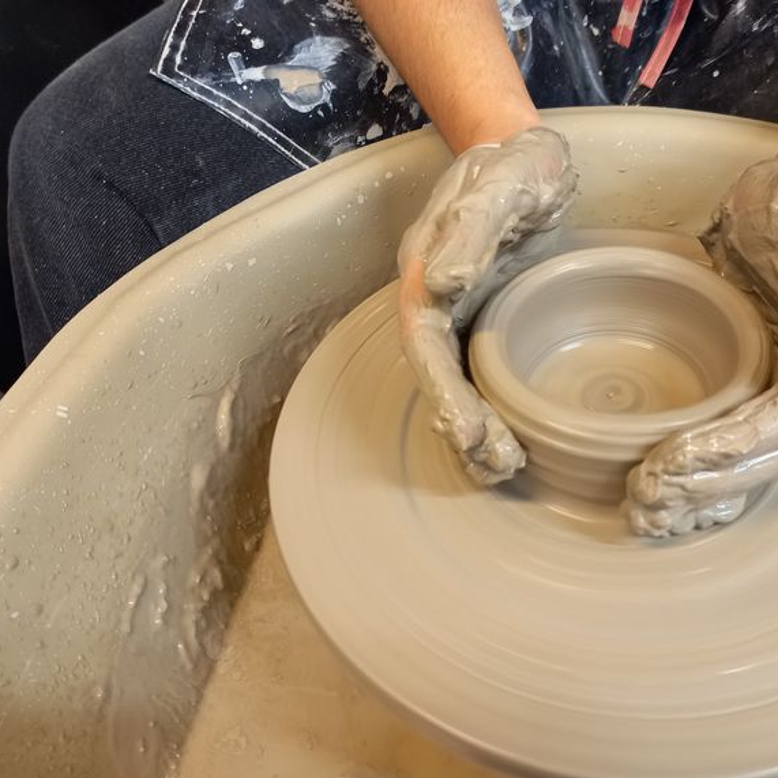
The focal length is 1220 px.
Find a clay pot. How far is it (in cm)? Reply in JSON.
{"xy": [613, 361], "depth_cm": 55.1}
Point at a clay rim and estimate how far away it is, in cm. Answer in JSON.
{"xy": [602, 424], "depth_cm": 46.2}
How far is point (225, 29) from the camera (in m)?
0.678
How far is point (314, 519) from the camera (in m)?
0.495
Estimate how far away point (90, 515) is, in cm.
51.0
